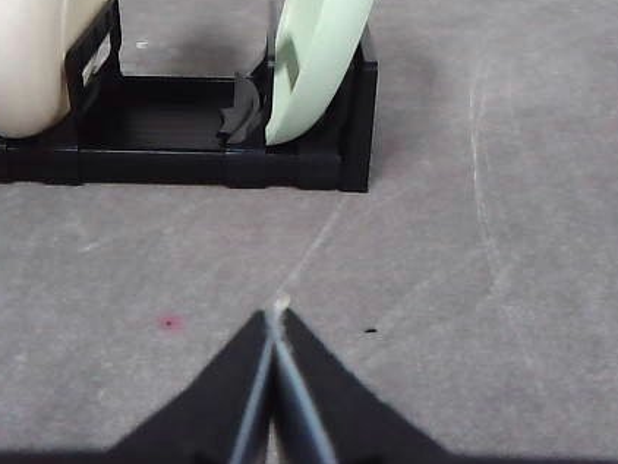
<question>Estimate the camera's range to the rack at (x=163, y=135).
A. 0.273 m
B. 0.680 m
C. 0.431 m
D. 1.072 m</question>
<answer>C</answer>
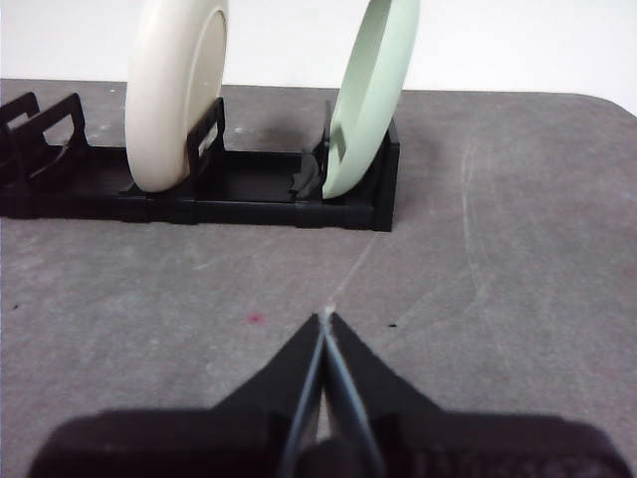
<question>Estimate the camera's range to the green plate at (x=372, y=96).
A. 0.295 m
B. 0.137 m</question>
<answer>A</answer>
